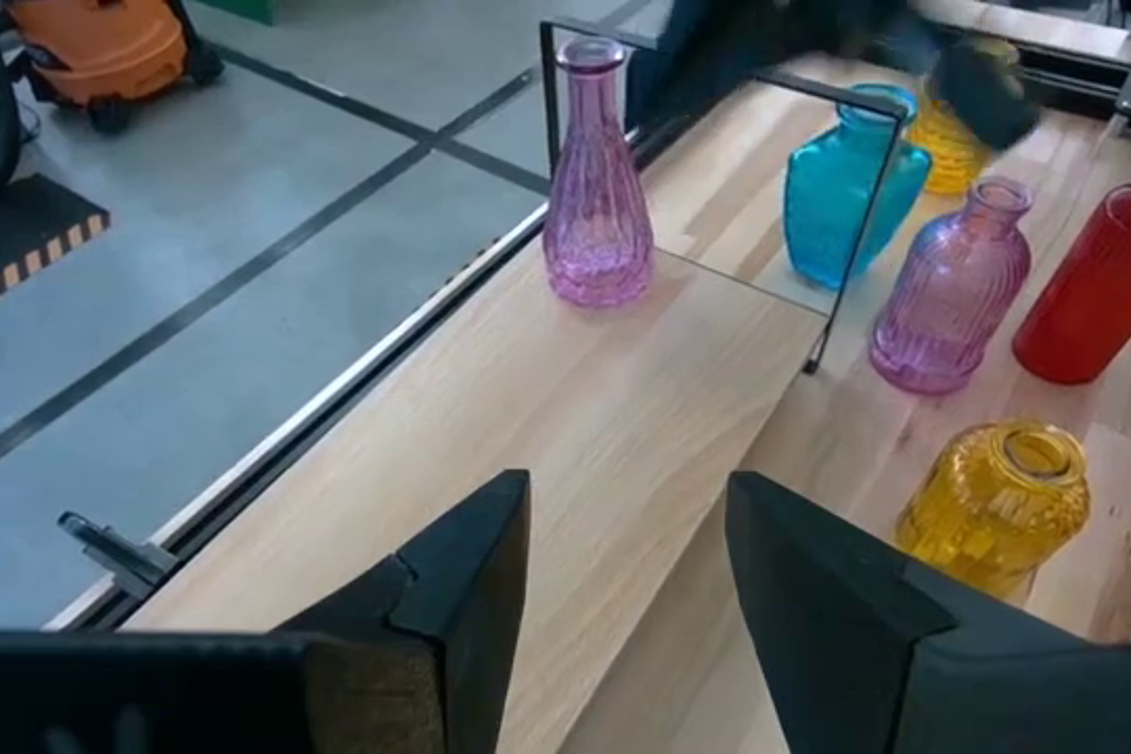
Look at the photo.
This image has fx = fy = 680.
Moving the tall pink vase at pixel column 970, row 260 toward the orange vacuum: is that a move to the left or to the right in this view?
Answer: left
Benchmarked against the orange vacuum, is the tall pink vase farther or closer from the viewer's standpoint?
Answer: closer
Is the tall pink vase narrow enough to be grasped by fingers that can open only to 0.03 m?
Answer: no
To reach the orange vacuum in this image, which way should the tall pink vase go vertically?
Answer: up
